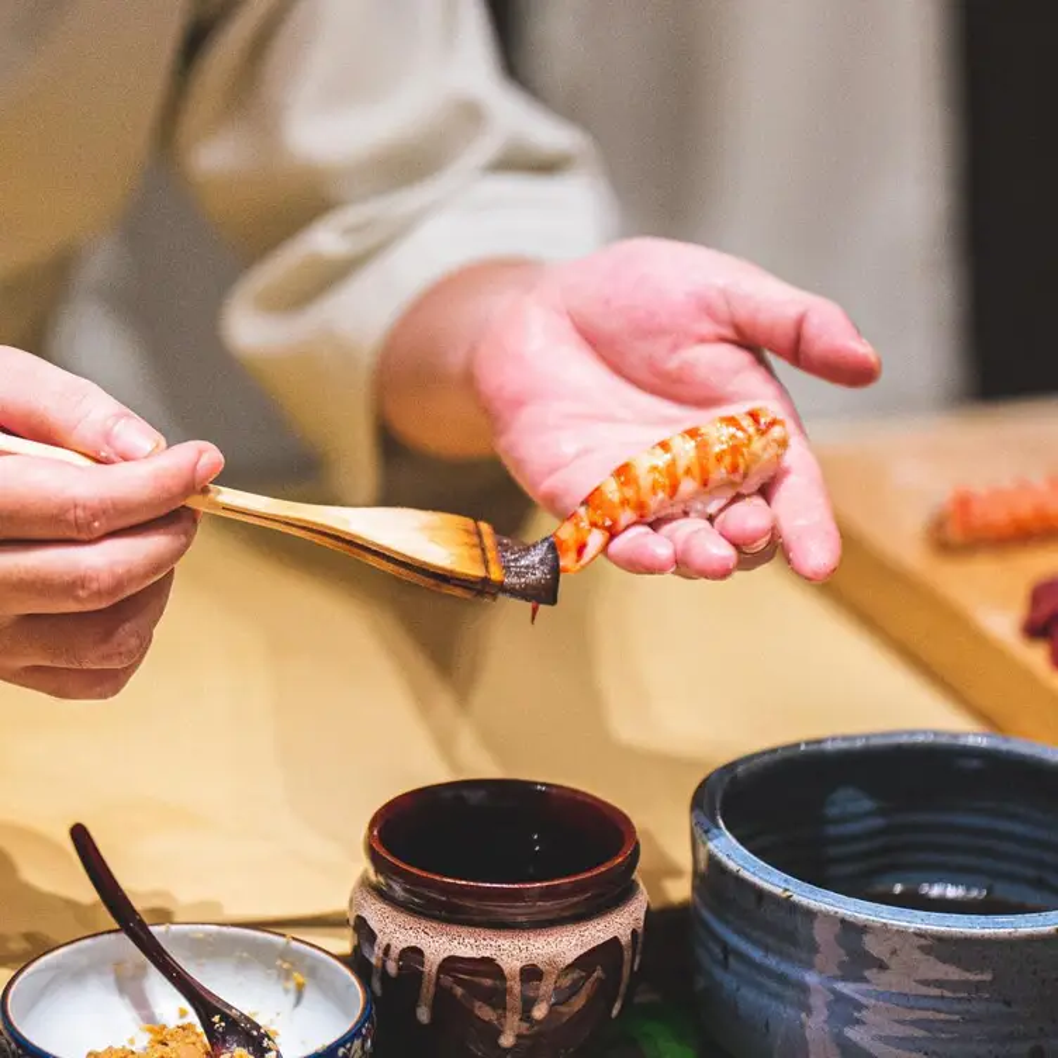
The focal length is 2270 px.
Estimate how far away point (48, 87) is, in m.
0.900
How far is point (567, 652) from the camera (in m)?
0.878
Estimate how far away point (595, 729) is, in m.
0.821
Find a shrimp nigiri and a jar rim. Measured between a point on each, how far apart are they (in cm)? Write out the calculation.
Shrimp nigiri: at (674, 481), depth ≈ 70.4 cm
Jar rim: at (507, 891), depth ≈ 60.6 cm
Gap across the image ≈ 12.2 cm
Depth gap = 70.4 − 60.6 = 9.8 cm
Distance = √(gap across the image² + depth gap²) = √(12.2² + 9.8²) = 15.6 cm
